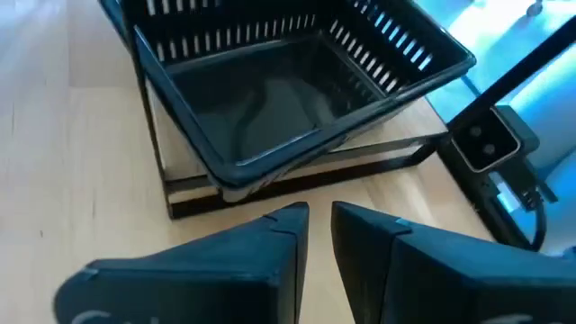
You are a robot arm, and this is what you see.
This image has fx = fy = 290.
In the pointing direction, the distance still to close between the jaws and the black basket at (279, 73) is 20.8 centimeters.
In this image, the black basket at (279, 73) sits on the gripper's left.
